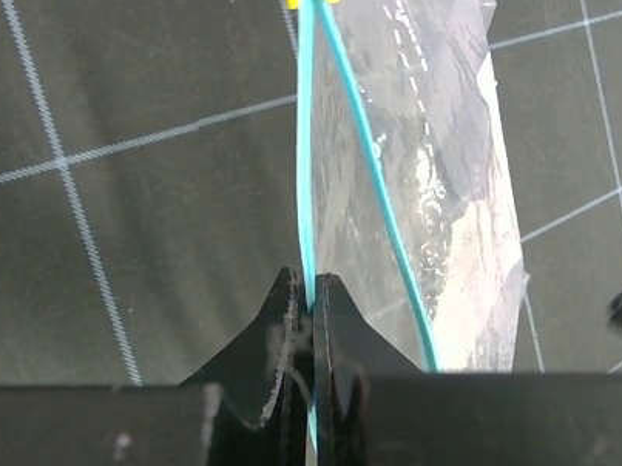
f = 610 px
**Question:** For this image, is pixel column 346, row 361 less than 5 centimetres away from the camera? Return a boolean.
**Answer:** False

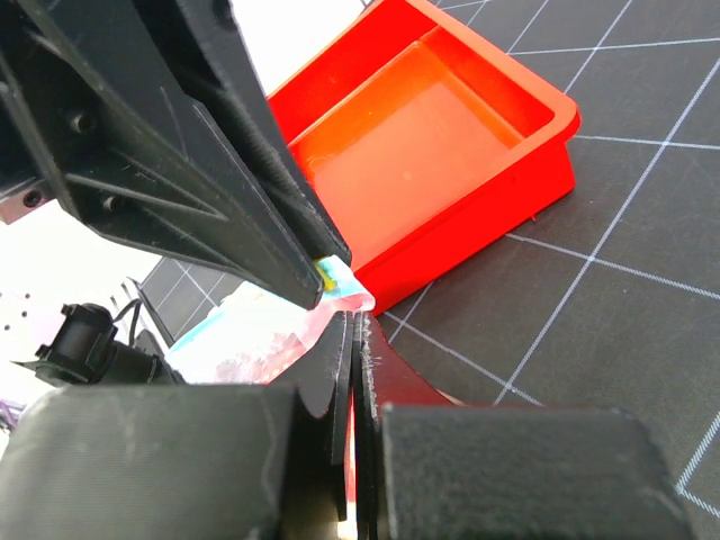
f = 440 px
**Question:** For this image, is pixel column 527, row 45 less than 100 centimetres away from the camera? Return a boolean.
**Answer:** True

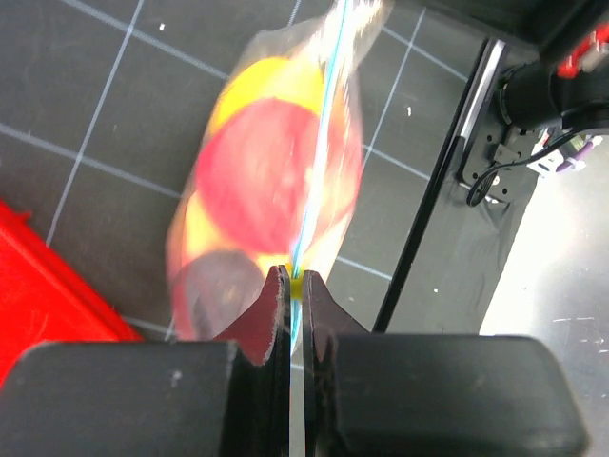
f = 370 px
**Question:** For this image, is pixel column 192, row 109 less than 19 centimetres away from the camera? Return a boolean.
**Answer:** False

